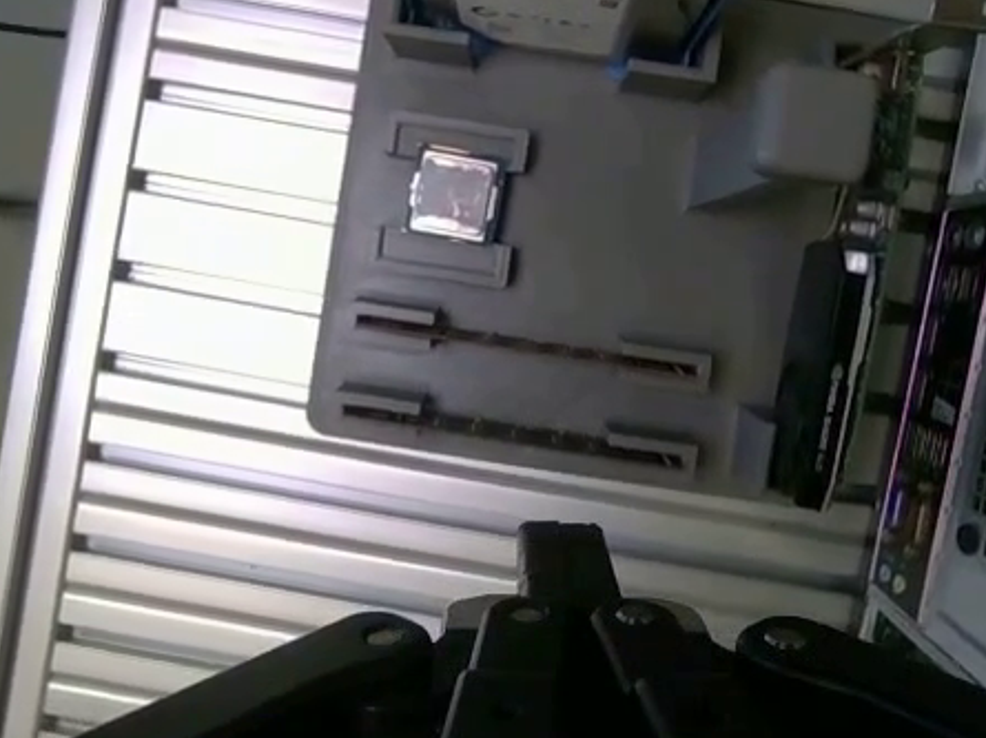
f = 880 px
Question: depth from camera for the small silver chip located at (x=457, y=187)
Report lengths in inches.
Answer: 13.8 in.

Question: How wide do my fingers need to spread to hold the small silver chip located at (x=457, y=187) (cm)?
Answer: 3.5 cm or so.

